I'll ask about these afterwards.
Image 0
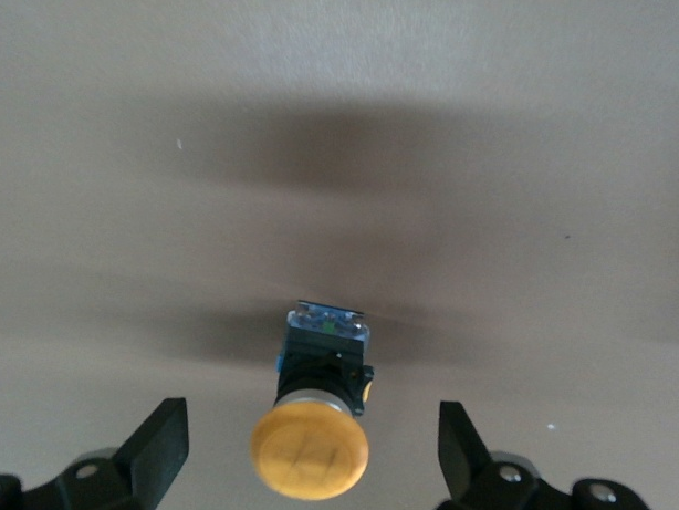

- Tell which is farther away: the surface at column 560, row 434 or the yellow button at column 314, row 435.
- The surface at column 560, row 434.
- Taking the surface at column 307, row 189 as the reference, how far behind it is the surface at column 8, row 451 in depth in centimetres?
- About 5.7 cm.
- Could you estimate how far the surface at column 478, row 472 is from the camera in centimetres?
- About 11.0 cm.
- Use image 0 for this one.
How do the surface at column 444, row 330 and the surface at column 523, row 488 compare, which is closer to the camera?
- The surface at column 523, row 488.
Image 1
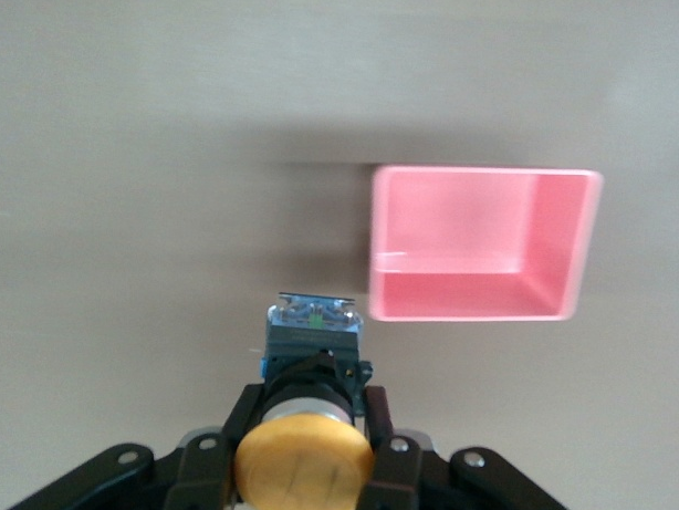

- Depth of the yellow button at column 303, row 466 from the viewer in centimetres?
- About 11.3 cm.
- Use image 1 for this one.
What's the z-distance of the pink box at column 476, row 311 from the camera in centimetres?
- About 31.4 cm.
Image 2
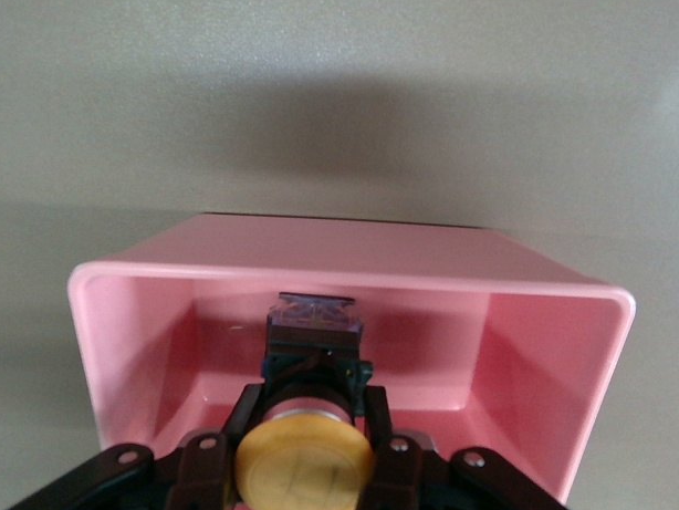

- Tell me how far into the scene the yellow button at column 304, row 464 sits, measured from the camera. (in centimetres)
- About 10.9 cm.
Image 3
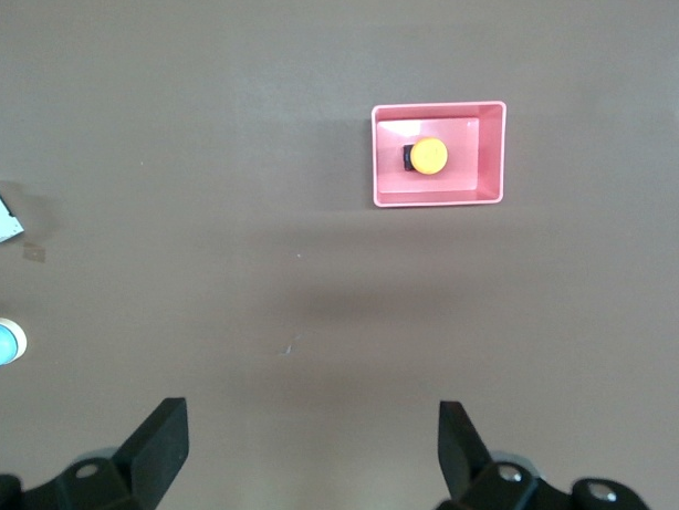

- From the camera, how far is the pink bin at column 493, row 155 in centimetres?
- About 48.8 cm.
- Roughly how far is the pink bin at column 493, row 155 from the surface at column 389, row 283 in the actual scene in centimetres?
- About 20.6 cm.
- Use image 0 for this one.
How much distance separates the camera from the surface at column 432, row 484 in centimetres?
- About 24.0 cm.
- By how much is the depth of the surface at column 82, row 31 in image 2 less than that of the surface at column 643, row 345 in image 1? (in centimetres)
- 25.6 cm.
